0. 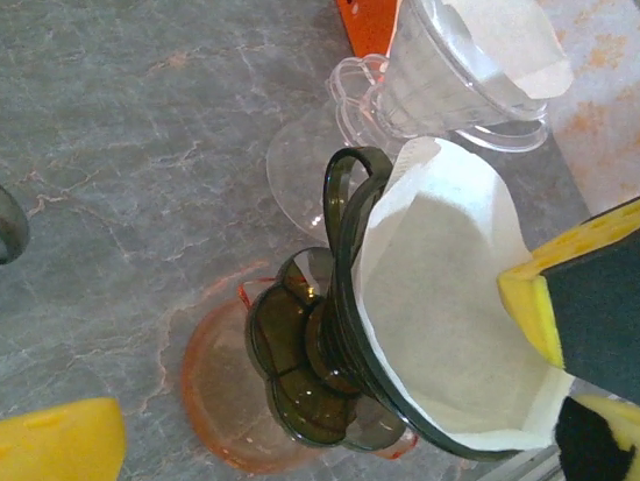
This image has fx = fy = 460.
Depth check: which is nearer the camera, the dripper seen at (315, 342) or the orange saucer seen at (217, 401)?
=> The dripper.
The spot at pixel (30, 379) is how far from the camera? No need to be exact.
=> Roughly 22 cm.
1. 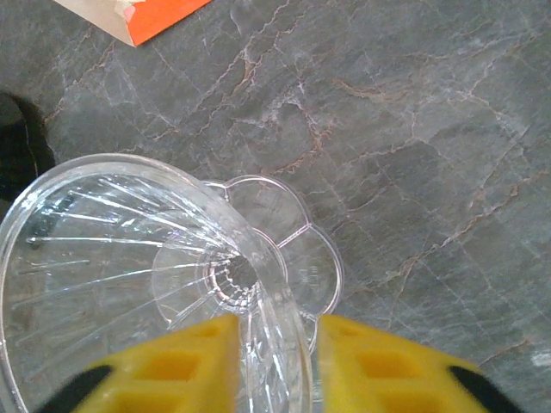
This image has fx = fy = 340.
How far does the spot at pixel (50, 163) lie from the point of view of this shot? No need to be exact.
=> Roughly 20 cm.
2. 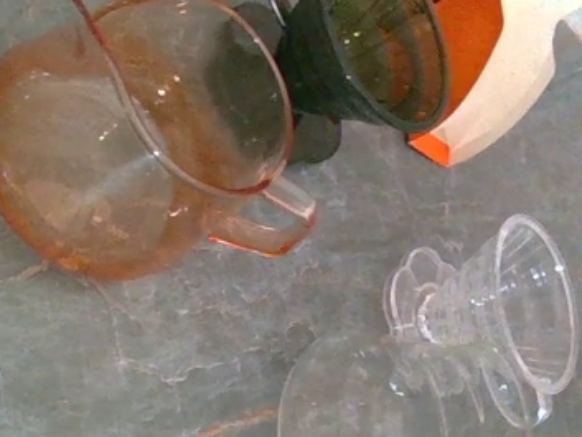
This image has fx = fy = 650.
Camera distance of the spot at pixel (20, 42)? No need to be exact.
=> Roughly 28 cm.
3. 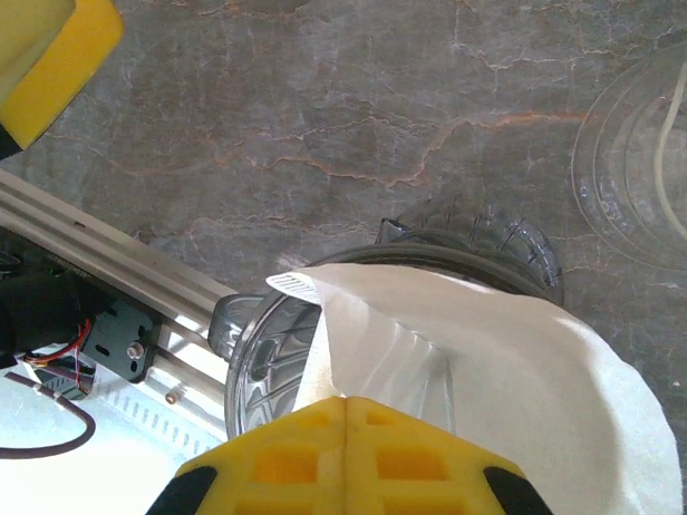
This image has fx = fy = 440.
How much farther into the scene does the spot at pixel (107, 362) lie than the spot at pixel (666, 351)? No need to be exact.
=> Roughly 14 cm.
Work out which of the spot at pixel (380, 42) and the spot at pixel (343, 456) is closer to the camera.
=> The spot at pixel (343, 456).
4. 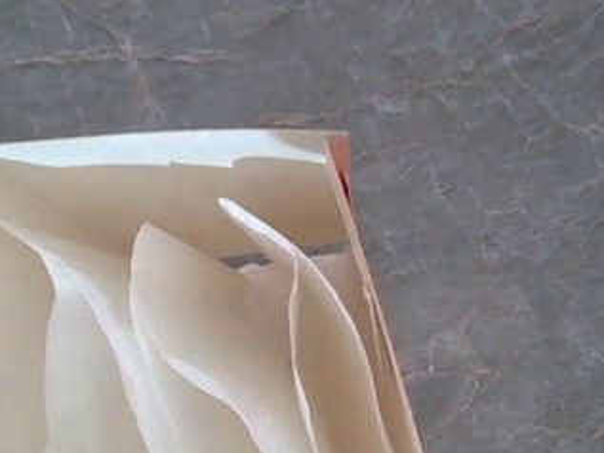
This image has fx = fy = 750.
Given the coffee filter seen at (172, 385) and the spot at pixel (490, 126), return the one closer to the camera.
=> The coffee filter seen at (172, 385).
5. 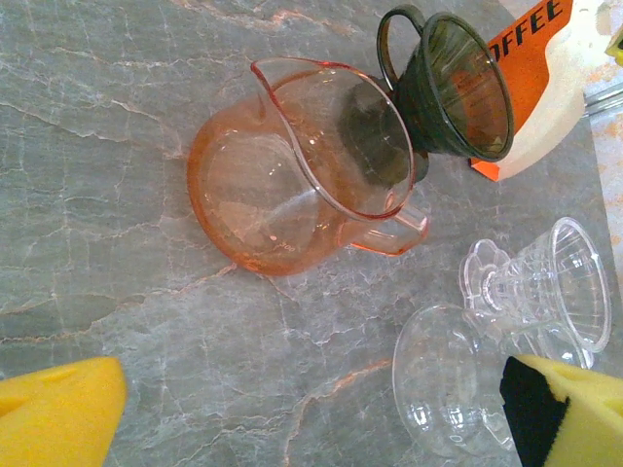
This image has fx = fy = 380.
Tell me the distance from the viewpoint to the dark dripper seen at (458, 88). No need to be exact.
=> Roughly 29 cm.
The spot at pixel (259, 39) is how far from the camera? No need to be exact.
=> Roughly 26 cm.
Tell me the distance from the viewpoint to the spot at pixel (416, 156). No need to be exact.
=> Roughly 32 cm.
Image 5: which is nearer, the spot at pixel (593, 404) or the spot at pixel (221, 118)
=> The spot at pixel (593, 404).
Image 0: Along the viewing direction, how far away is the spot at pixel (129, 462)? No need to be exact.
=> Roughly 23 cm.
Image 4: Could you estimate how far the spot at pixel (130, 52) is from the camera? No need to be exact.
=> Roughly 24 cm.
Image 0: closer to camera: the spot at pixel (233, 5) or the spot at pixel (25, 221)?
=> The spot at pixel (25, 221).
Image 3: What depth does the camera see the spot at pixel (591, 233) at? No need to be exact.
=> Roughly 24 cm.
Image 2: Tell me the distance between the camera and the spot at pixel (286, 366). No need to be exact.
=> Roughly 33 cm.
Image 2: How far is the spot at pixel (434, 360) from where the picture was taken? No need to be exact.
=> Roughly 41 cm.
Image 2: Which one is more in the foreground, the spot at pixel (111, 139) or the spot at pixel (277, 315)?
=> The spot at pixel (111, 139).
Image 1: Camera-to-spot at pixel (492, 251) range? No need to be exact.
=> Roughly 13 cm.
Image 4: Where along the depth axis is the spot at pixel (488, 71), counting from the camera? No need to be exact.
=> Roughly 25 cm.
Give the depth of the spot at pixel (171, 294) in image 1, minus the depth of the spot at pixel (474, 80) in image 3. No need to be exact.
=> -7 cm.
